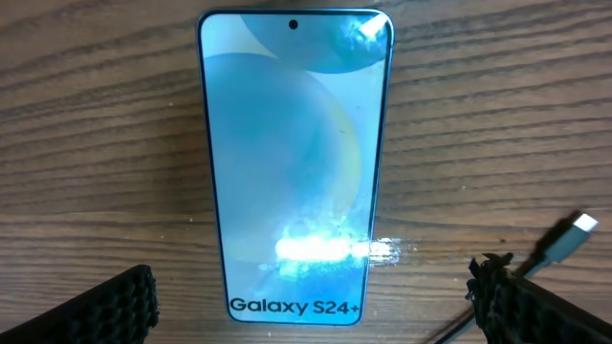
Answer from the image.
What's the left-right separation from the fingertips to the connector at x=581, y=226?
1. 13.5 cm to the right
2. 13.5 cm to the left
1
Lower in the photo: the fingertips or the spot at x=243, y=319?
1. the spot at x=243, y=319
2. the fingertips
1
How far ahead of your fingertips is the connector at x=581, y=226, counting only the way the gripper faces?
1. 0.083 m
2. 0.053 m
2
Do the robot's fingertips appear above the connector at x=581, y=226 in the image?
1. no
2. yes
1
